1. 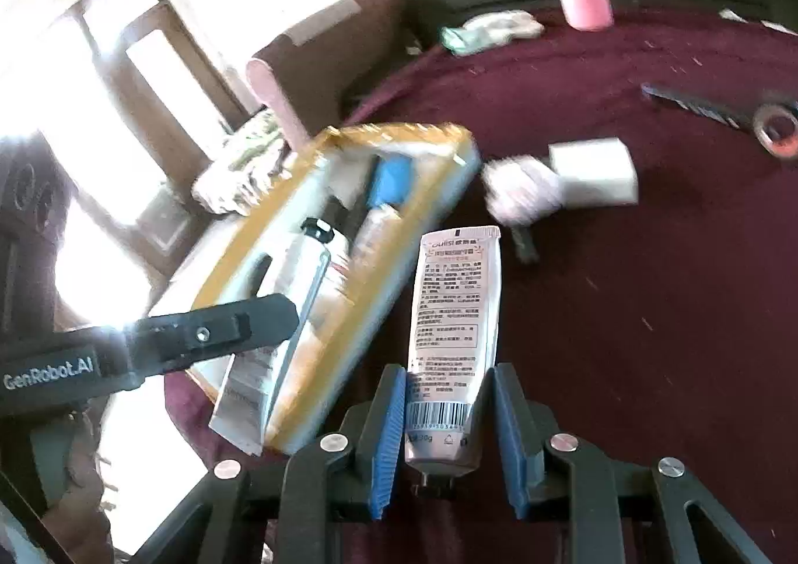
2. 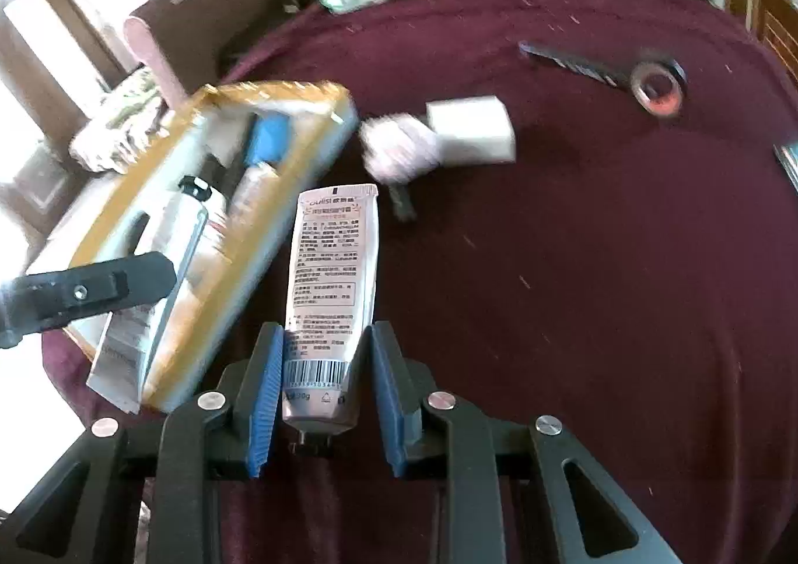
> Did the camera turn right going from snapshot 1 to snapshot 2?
yes
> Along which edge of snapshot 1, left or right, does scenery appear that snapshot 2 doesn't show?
left
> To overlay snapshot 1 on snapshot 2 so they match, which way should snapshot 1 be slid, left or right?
left
